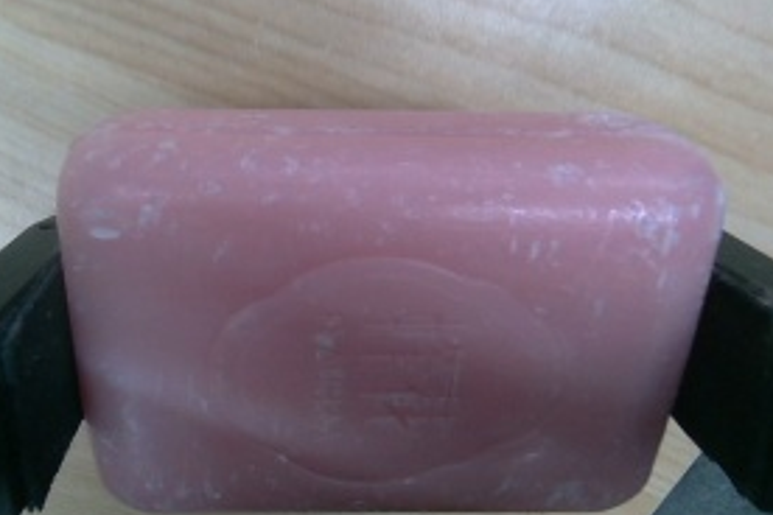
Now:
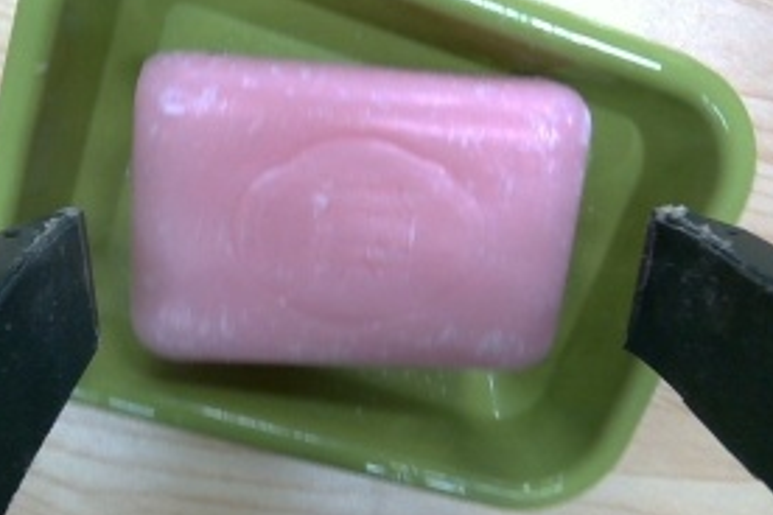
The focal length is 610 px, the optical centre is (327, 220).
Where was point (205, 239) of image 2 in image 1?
moved
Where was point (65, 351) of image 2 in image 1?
on the gripper
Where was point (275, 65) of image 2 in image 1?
moved
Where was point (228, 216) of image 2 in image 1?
moved
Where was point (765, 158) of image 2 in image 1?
out of view
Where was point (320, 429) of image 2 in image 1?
out of view
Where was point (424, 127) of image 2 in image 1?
moved
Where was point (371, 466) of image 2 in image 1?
out of view
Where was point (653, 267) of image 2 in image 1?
on the gripper
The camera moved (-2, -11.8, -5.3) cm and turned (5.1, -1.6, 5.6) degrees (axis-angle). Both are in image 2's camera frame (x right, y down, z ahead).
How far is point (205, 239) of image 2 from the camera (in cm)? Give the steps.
Same point in image 1: it moved, so can't triangulate
Depth by eye ≈ 8.8 cm
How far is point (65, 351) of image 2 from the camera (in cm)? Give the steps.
Same point in image 1: it moves with the camera, so can't triangulate
Depth by eye ≈ 7.8 cm
